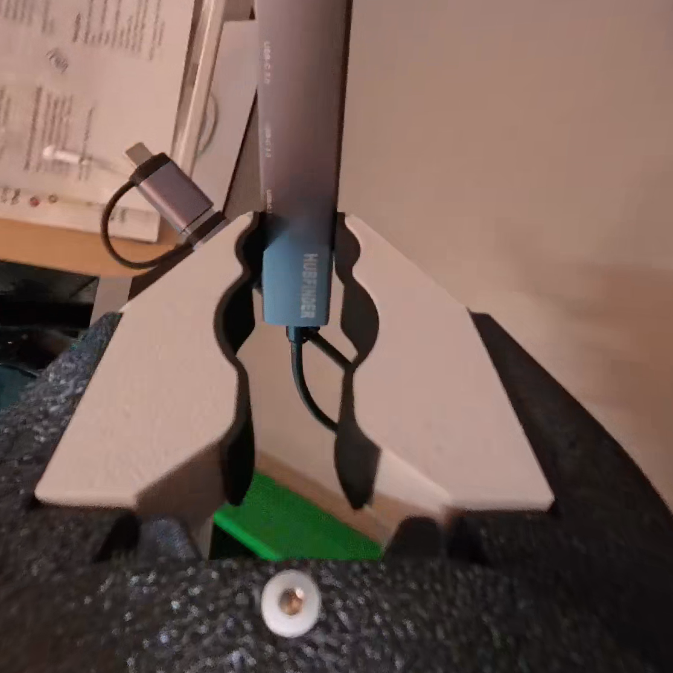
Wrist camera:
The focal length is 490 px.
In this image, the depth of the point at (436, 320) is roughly 10 centimeters.
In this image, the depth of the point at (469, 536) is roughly 7 centimeters.
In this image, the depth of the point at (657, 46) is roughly 29 centimeters.
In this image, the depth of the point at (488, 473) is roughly 7 centimeters.
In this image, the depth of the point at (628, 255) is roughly 31 centimeters.
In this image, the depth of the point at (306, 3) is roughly 9 centimeters.
